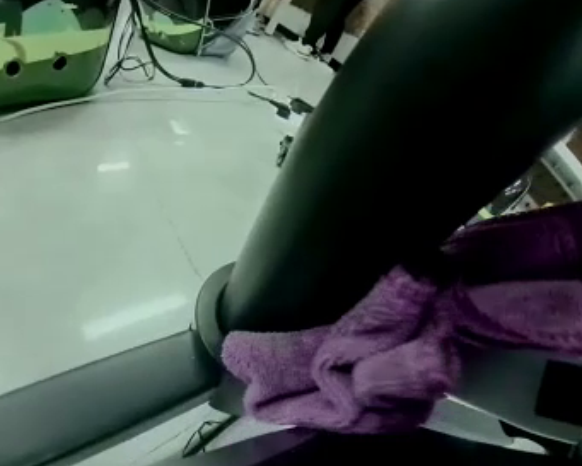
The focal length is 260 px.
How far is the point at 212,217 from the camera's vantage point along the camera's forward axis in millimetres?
361

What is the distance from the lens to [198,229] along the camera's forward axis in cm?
33.7

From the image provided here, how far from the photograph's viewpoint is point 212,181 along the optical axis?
0.413 meters

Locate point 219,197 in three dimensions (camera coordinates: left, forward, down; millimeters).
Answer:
(106, 395, -54)

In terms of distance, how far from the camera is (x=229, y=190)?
415mm

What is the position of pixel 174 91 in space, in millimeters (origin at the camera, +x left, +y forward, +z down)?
(265, 569, -323)

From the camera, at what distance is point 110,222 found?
0.291 metres

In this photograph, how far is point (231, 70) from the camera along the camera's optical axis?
83.5 cm

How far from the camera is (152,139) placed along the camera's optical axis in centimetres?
42.4

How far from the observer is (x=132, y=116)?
0.439 metres

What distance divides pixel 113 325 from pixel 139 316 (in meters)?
0.025

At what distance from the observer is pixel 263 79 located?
90.4cm

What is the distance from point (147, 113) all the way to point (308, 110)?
1.448 feet

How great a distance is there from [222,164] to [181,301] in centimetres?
26.7

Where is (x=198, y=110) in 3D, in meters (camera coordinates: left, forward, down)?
(0.199, 0.553, -0.264)

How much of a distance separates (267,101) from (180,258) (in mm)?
618
